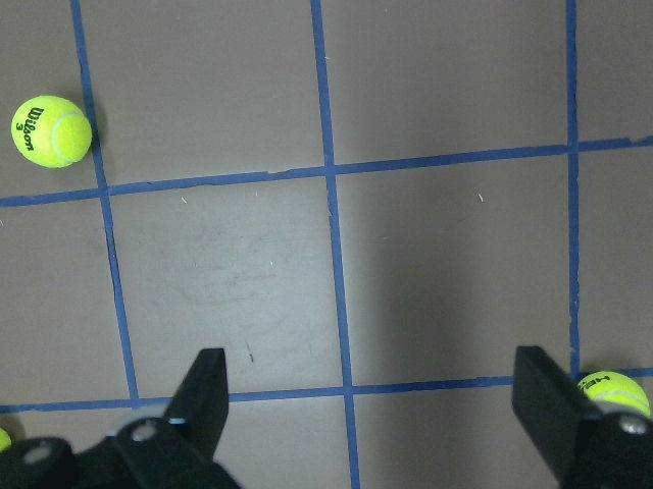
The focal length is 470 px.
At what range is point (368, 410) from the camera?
0.517 meters

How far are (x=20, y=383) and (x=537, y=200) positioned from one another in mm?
599

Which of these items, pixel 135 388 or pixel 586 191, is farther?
pixel 135 388

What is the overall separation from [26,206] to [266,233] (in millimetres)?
266

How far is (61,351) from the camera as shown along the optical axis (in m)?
0.529

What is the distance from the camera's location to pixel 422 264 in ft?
1.617

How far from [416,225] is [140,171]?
0.976ft

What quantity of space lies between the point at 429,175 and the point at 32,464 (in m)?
0.441

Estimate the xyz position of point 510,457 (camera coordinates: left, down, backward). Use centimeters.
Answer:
(-19.5, 22.8, -50.8)

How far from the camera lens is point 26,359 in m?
0.533

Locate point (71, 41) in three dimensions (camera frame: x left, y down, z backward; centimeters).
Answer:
(27.0, -21.6, -49.5)

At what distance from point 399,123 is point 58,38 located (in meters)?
0.369

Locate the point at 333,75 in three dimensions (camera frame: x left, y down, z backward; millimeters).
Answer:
(-4, -174, -482)

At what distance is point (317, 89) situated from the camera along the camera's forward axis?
1.589 feet

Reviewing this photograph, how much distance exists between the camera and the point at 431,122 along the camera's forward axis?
480 mm

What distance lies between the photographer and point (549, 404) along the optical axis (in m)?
0.117

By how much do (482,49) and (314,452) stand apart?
461mm

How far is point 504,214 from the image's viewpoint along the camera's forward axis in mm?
482

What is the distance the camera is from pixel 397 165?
485 millimetres

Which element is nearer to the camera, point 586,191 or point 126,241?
point 586,191
